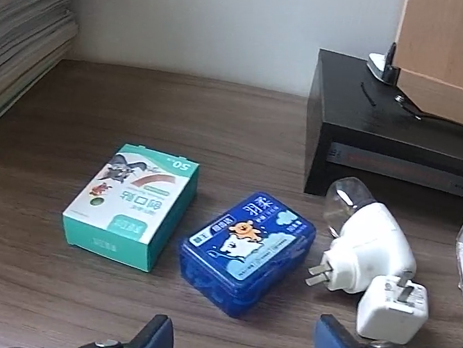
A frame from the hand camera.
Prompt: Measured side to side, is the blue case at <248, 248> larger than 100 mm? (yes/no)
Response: No

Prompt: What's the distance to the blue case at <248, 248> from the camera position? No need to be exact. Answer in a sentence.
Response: The blue case at <248, 248> appears at a camera distance of 280 mm.

